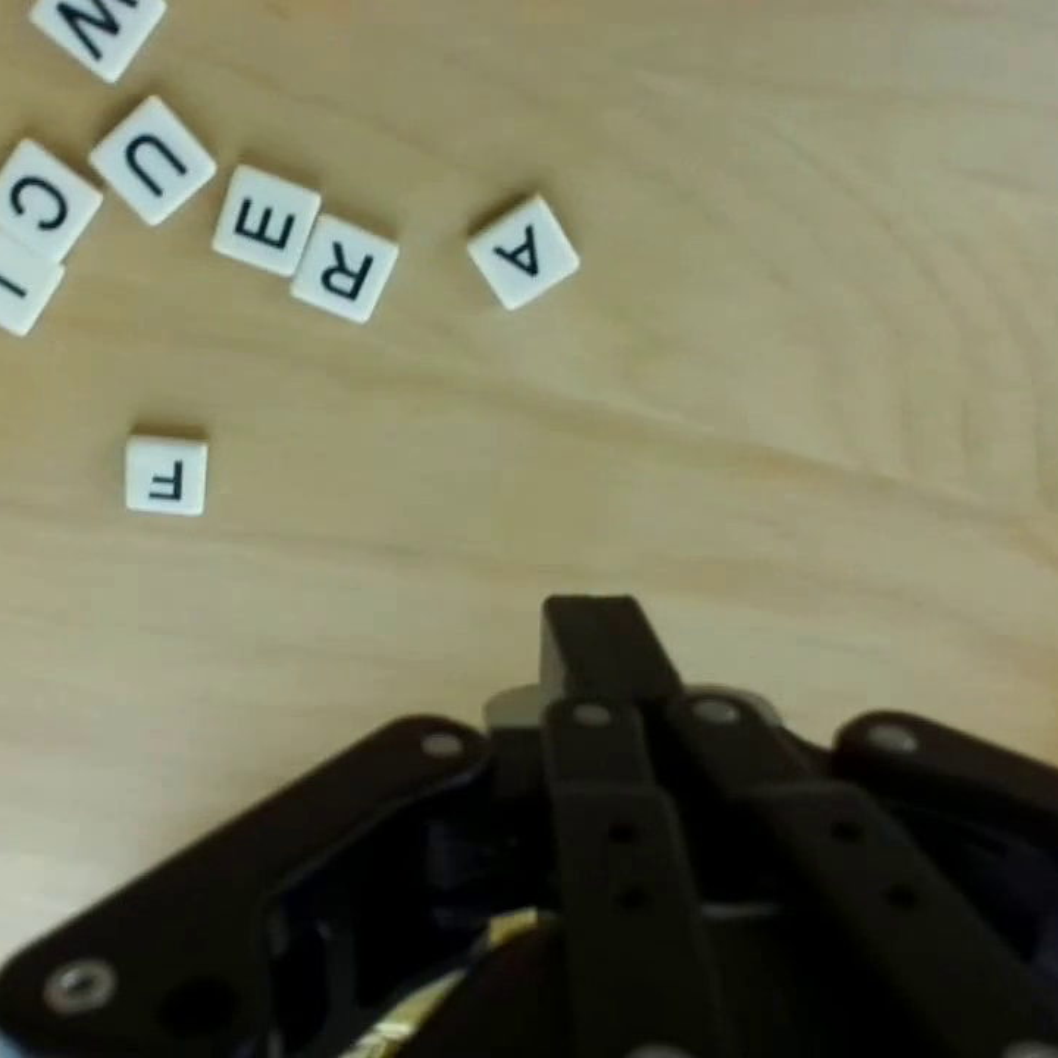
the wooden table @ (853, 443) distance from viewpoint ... 27 cm
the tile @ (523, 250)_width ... 2 cm
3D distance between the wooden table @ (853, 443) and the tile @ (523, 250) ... 10 cm
